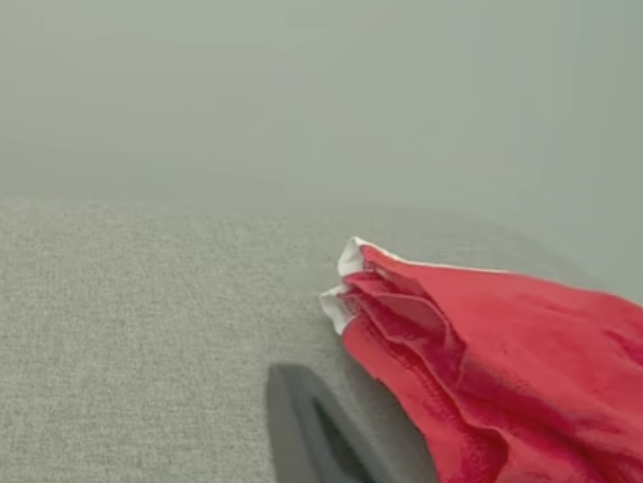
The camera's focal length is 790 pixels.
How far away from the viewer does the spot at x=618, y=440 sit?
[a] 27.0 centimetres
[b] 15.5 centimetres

a

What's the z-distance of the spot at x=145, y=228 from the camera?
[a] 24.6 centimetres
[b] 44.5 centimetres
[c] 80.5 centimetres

b

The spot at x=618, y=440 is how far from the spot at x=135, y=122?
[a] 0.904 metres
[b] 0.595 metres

b

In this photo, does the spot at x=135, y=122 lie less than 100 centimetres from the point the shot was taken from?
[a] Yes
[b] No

a

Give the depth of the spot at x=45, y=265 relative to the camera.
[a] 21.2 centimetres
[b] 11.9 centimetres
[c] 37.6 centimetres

c

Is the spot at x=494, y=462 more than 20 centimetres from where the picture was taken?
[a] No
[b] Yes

b

